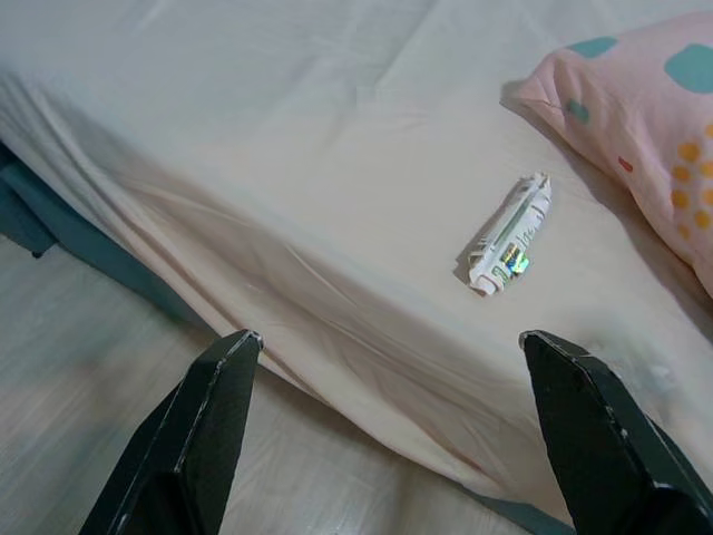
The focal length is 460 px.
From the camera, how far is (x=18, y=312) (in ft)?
2.420

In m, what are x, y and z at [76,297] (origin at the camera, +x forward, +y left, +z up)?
(0.773, 0.474, -0.061)

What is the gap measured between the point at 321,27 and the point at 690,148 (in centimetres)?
39.4

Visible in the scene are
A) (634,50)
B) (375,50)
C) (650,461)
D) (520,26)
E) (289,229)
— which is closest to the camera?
(650,461)

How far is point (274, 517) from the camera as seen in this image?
0.634 meters

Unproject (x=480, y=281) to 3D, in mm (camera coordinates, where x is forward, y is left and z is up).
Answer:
(386, -107, -17)

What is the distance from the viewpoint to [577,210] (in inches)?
17.81

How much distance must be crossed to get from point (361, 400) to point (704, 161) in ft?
1.258

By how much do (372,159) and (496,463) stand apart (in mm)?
323

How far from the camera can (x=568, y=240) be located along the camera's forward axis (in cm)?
43.2

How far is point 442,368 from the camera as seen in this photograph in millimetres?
384

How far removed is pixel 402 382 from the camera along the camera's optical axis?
0.433 meters

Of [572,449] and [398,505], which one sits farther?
[398,505]

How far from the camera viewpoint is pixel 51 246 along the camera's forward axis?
0.804 m

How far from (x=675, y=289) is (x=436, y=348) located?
0.250 meters

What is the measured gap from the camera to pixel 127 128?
0.400 meters

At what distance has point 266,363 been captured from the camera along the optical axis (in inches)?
19.40

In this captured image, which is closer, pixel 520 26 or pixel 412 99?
pixel 412 99

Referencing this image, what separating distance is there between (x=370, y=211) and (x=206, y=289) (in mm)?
182

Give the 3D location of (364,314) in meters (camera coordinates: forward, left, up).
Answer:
(0.387, -0.008, -0.045)

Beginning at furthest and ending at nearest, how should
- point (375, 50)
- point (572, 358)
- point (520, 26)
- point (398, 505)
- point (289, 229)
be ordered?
point (398, 505)
point (520, 26)
point (375, 50)
point (289, 229)
point (572, 358)

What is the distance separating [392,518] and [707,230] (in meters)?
0.556

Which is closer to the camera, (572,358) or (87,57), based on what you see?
(572,358)
